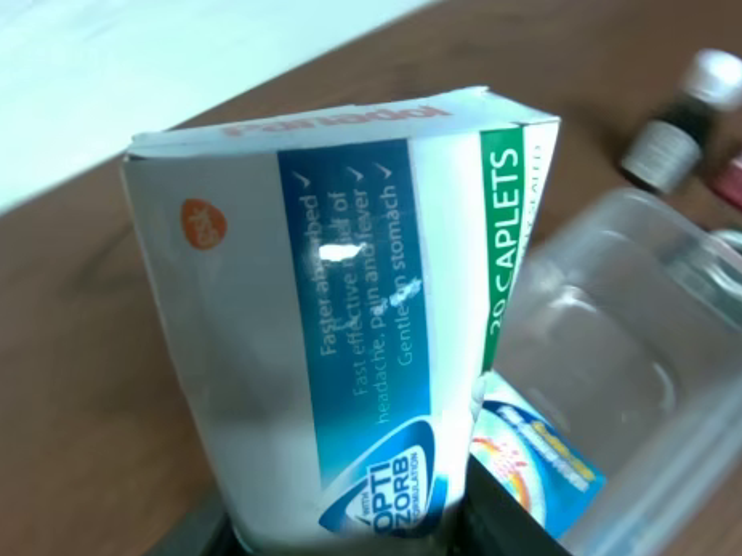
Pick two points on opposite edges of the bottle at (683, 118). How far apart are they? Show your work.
Physical size ~ 4.0 cm
Opposite edges: (666, 106), (709, 137)
Size in the image = sqrt((709 - 666)**2 + (137 - 106)**2) = 53 px
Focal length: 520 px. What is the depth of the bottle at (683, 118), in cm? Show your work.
Distance = focal length * physical size / size in the image = 520 * 4.0 / 53 = 39.2 cm
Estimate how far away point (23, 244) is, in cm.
39.5
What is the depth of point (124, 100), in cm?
40.6
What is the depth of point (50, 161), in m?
0.401
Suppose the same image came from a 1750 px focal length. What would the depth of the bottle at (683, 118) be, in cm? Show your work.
Distance = focal length * physical size / size in the image = 1750 * 4.0 / 53 = 132.1 cm
